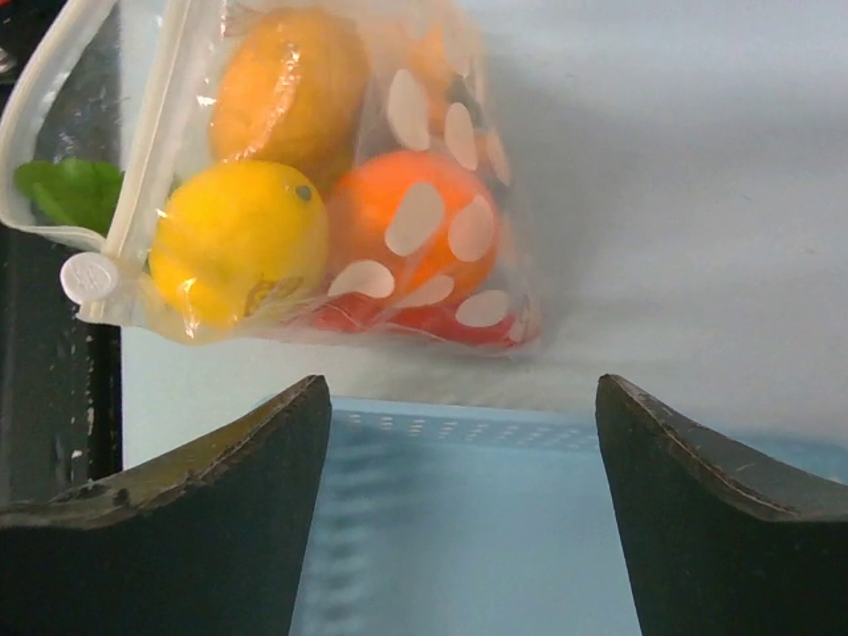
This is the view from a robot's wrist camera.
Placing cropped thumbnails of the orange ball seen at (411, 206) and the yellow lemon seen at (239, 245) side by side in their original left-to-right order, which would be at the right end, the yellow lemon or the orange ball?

The orange ball

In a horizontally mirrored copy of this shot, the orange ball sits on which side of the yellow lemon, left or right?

Left

